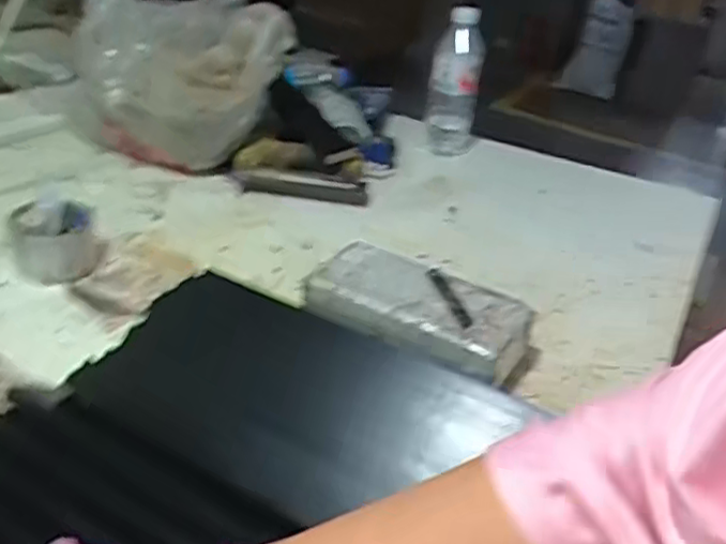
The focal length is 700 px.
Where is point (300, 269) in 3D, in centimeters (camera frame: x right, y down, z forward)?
(-7.6, -0.3, 84.5)

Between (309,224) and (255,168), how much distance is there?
0.127m

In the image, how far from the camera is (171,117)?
98.4 cm

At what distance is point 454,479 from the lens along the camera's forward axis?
340 millimetres

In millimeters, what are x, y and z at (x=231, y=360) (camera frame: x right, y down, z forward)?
(-110, 74, 590)

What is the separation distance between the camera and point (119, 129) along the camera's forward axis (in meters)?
1.008

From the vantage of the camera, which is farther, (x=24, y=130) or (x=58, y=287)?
(x=24, y=130)

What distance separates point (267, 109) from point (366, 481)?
816mm

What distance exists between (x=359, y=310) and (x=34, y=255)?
0.354m

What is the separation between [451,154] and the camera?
1.192 metres

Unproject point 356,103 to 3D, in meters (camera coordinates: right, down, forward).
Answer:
(-0.012, -0.292, 1.212)

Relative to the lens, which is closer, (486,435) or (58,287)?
(486,435)

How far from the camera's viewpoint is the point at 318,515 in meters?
0.471

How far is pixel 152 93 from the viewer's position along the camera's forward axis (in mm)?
979

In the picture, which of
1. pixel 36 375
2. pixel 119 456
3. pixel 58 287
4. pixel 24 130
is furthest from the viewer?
pixel 24 130

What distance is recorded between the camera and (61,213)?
73.7 cm

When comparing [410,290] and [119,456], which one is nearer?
[119,456]

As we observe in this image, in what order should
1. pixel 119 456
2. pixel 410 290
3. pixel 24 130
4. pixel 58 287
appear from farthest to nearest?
pixel 24 130
pixel 58 287
pixel 410 290
pixel 119 456

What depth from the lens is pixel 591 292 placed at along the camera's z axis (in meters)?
0.829

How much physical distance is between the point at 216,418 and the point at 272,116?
74.9 centimetres

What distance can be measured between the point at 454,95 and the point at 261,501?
858 mm

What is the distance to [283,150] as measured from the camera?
1.039 m

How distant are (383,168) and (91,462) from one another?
0.692m
